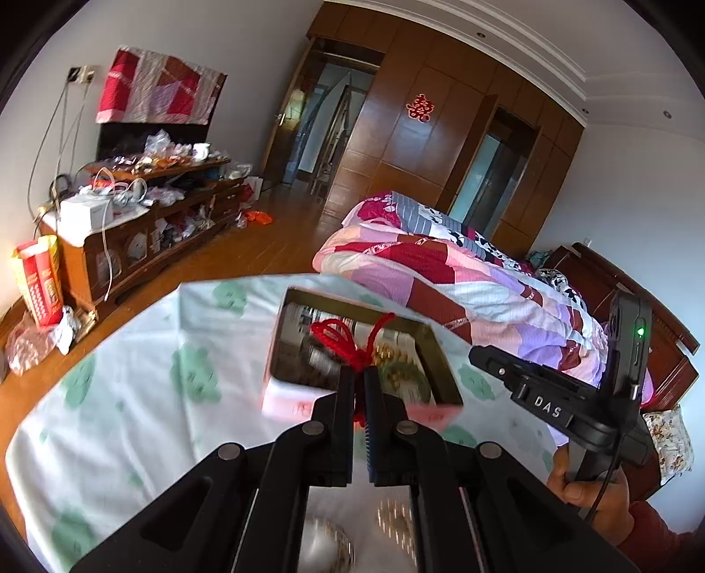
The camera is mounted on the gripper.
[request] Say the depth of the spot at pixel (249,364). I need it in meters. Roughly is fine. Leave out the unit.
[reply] 0.25
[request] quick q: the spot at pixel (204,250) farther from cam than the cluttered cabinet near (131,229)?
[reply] Yes
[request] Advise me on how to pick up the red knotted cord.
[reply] Pinch it gently and lift slowly, avoiding snags.
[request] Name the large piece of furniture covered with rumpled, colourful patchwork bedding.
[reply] It is a bed.
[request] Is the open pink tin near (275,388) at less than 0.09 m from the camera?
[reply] No
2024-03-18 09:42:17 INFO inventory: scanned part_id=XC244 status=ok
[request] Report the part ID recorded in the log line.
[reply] The part ID is XC244.
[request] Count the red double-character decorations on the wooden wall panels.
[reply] There is one red decoration on the wooden panels.
